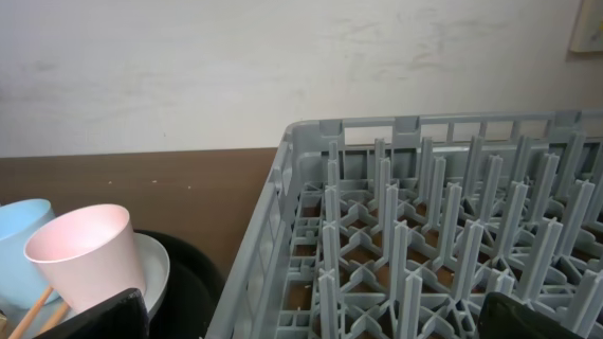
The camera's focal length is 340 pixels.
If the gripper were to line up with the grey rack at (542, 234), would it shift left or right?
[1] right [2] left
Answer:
1
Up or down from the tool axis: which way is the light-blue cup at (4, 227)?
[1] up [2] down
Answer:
2
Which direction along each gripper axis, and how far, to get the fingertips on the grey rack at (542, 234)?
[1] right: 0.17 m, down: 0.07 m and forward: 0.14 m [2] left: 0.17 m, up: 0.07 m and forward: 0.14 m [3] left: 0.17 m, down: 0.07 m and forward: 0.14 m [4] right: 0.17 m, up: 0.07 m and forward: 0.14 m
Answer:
1
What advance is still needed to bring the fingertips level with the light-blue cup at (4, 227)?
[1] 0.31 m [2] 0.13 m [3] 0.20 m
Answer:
3
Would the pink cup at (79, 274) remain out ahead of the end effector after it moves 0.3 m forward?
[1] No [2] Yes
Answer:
1
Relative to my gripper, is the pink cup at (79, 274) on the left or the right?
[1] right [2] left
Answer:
2
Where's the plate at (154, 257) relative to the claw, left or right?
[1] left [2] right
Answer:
1
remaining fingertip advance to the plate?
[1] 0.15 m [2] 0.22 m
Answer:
2
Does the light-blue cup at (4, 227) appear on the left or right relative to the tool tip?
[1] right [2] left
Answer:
2
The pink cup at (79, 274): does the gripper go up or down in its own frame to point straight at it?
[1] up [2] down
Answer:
2
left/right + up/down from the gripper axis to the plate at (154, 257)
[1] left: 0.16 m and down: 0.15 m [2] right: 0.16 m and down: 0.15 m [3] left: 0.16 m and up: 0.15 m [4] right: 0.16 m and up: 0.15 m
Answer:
1
